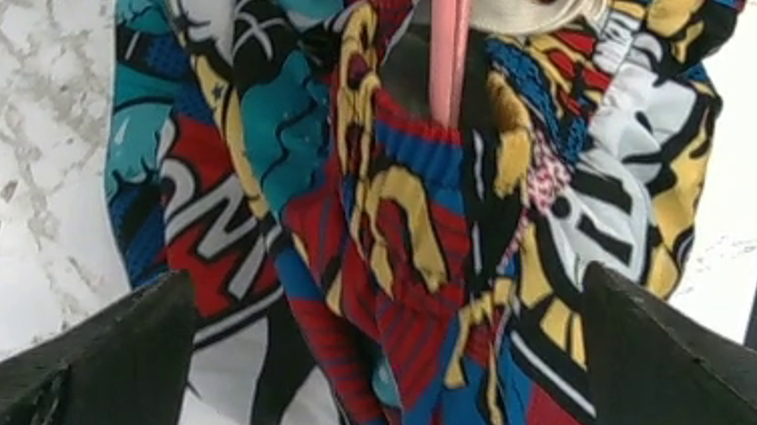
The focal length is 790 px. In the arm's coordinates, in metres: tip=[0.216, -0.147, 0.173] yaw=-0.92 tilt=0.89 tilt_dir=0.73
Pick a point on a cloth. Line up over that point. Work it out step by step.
Cloth: at (386, 259)
Going straight down, the gripper lands at: (393, 282)
Error right in the picture ≈ -0.001 m
Error up in the picture ≈ 0.004 m
Picture right, in the arm's axes = (cos(yaw), sin(yaw)) = (cos(-0.92), sin(-0.92)) = (0.606, -0.796)
Picture up, in the arm's axes = (-sin(yaw), cos(yaw)) = (0.796, 0.606)
Move = error right × picture right + error up × picture up = -0.001 × (0.606, -0.796) + 0.004 × (0.796, 0.606) = (0.003, 0.003) m
Goal = tip + move = (0.216, -0.147) + (0.003, 0.003) = (0.219, -0.144) m
Length of the move = √(0.003² + 0.003²) = 0.004 m
Lined up before moving (within 0.02 m)? 0.004 < 0.02, so yes
